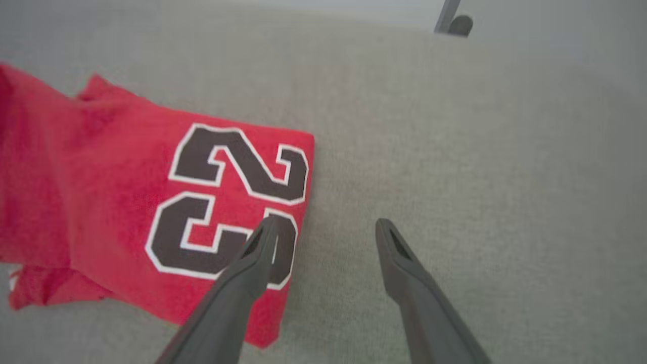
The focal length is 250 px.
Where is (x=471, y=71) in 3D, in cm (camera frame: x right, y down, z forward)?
(16.2, -11.9, 26.5)

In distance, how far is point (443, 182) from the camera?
199 mm

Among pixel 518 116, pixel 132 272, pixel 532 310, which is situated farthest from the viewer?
pixel 518 116

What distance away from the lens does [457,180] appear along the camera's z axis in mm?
200

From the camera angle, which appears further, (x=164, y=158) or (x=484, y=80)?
(x=484, y=80)

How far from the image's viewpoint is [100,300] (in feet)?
0.547

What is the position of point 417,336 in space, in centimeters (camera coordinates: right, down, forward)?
(2.4, 4.0, 6.2)

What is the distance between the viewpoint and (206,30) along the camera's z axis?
27.7cm

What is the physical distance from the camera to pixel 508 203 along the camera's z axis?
0.193 metres

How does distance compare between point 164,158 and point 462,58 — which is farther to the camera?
point 462,58

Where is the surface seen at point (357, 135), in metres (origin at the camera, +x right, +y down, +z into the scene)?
(0.030, -0.040, 0.216)

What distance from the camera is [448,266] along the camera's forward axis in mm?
173

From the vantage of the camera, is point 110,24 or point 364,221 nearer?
point 364,221

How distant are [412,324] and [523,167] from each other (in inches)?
8.38

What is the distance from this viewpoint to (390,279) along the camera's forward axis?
8.3 centimetres

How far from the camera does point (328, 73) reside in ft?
0.816

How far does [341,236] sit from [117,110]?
0.168 metres

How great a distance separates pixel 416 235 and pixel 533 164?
132 millimetres

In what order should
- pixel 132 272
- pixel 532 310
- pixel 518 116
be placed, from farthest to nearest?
1. pixel 518 116
2. pixel 532 310
3. pixel 132 272

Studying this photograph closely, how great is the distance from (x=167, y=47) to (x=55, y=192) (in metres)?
0.197

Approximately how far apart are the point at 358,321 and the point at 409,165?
0.408 ft

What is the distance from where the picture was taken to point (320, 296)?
0.546 ft

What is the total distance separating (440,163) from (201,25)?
0.302 metres
